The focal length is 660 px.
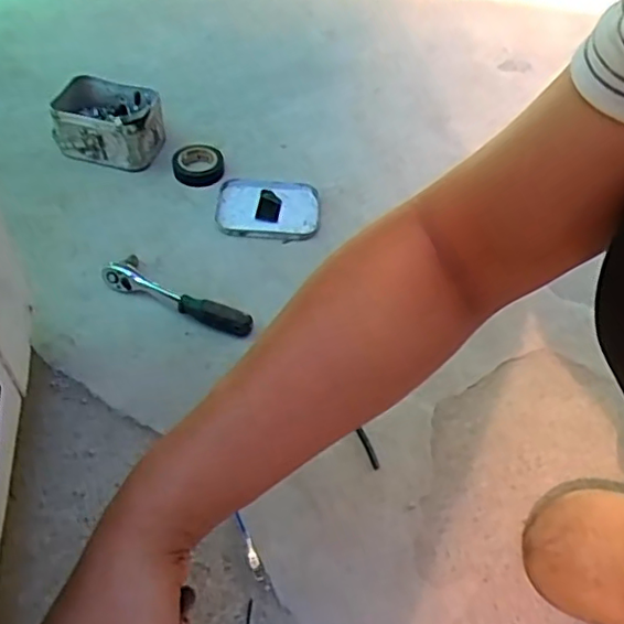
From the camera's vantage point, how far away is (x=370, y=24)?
0.95 meters

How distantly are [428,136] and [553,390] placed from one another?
14.64 inches

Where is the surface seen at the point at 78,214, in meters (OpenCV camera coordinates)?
(-0.242, -0.101, 0.681)

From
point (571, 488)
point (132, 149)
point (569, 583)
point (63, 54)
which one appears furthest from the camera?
point (63, 54)

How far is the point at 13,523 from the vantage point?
486 mm

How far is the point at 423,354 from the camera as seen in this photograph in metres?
0.34

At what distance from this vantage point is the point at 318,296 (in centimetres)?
32.9

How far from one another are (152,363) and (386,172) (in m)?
0.35

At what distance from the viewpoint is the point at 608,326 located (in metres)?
0.25

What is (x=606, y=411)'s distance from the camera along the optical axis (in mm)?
584

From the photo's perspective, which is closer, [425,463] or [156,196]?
[425,463]

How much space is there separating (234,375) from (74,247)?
395 millimetres

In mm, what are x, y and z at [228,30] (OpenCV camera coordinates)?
(-113, -381, 889)

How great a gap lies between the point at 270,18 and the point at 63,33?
278 mm

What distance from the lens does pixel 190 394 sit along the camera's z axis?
1.888 feet

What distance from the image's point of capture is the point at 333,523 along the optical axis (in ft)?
1.65

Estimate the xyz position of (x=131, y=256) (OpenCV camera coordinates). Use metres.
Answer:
(-0.176, -0.054, 0.642)

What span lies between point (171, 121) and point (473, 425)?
50.5cm

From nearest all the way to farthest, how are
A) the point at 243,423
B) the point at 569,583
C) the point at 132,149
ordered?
the point at 243,423, the point at 569,583, the point at 132,149

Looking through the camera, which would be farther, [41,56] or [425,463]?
[41,56]

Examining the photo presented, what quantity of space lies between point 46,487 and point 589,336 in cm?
50.8

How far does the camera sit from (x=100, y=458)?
0.53 metres

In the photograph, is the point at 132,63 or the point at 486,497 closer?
the point at 486,497
